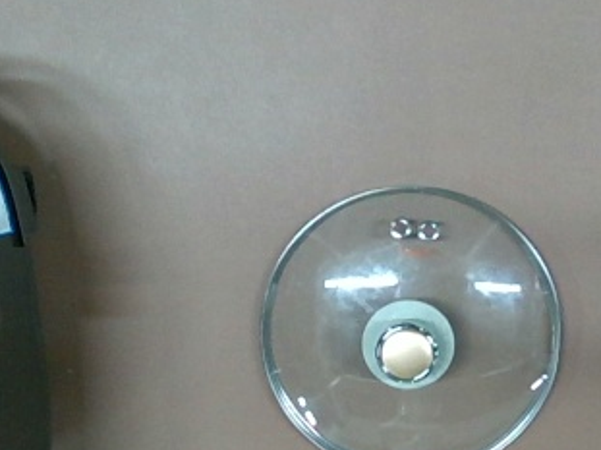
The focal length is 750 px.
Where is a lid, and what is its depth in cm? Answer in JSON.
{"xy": [414, 321], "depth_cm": 56.3}
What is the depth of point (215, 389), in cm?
62.6
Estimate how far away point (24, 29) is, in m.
0.565
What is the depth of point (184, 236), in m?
0.597
